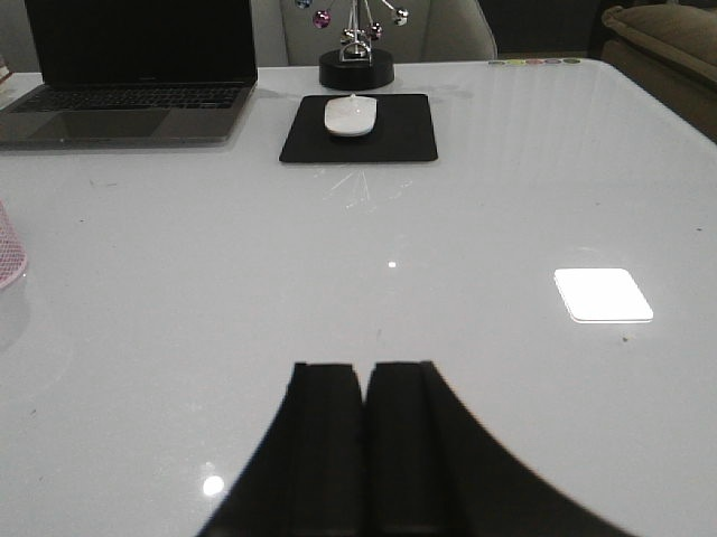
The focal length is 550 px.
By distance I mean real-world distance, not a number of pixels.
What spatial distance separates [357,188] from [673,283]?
0.879ft

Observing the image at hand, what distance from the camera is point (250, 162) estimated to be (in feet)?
1.877

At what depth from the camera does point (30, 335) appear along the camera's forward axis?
14.18 inches

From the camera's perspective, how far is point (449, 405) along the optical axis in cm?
9.7

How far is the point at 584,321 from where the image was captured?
1.165ft

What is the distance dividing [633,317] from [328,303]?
19.8 centimetres

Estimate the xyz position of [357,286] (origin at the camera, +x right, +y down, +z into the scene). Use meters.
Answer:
(0.002, 0.022, 0.392)

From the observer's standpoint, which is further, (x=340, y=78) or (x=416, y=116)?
(x=340, y=78)

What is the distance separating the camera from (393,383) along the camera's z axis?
0.110 meters

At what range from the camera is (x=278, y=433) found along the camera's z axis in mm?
92

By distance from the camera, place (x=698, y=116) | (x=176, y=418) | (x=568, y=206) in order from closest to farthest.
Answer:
(x=176, y=418), (x=568, y=206), (x=698, y=116)

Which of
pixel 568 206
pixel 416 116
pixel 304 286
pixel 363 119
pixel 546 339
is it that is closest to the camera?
pixel 546 339

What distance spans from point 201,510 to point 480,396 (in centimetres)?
15.4

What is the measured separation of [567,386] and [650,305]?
0.102 meters

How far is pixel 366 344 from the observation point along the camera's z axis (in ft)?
1.126

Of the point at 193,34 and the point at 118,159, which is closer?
the point at 118,159

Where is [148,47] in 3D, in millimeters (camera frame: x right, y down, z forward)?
(-283, -285, 762)

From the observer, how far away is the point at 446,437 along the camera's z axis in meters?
0.086

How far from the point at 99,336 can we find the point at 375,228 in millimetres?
221

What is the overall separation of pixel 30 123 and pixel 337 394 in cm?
69.2

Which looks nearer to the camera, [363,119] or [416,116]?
[363,119]

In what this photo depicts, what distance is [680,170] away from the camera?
0.528m

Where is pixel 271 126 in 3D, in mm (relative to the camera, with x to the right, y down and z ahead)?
(-99, -153, 655)
